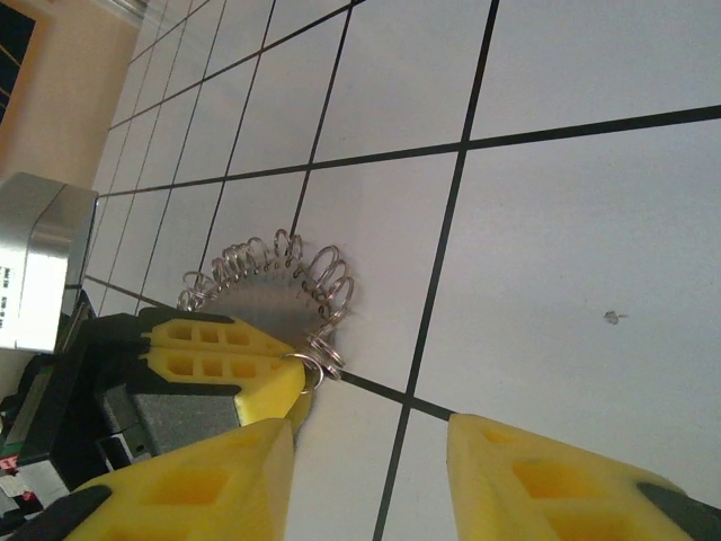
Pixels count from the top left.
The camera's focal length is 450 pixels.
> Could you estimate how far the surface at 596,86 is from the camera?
14.3 centimetres.
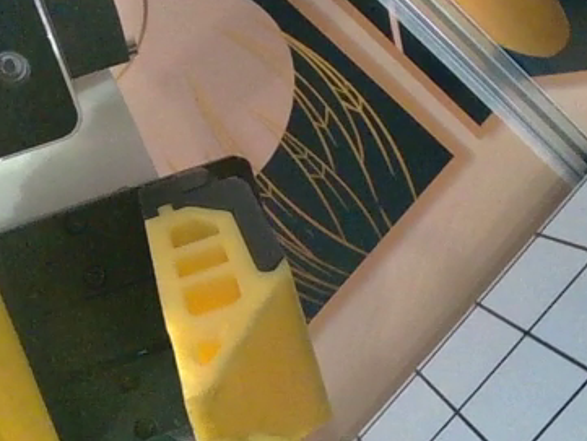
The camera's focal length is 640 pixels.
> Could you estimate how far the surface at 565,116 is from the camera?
75.2 centimetres.
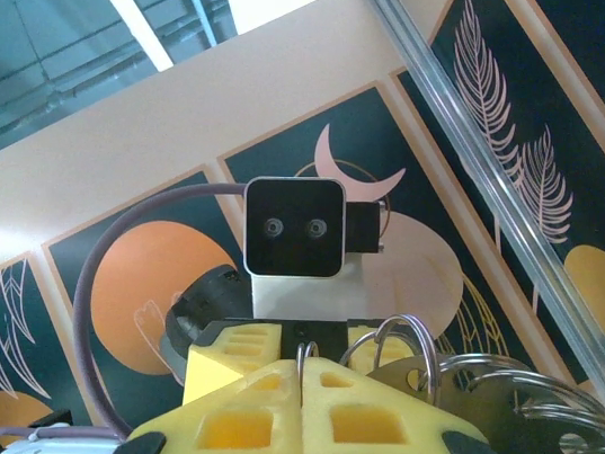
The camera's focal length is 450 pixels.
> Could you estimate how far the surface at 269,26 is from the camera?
82.3 centimetres.
